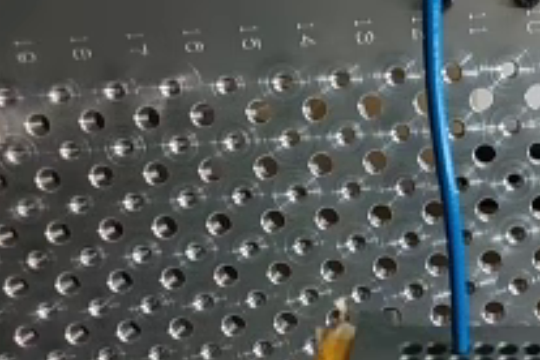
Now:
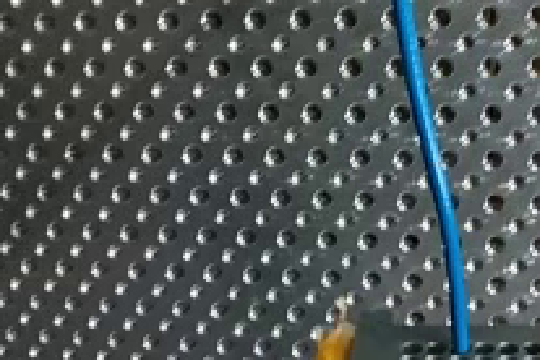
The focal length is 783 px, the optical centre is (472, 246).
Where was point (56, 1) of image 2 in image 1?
out of view
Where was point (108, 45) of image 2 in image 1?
out of view
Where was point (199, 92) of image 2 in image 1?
out of view
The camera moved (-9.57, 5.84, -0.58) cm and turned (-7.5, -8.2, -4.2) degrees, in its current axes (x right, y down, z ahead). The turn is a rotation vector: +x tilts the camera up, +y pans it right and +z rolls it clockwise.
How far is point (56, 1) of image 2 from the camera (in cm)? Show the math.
Match in image 1: out of view, so can't triangulate
Depth by eye ≈ 34.8 cm
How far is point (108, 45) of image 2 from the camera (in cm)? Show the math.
Match in image 1: out of view, so can't triangulate
Depth by eye ≈ 35.2 cm
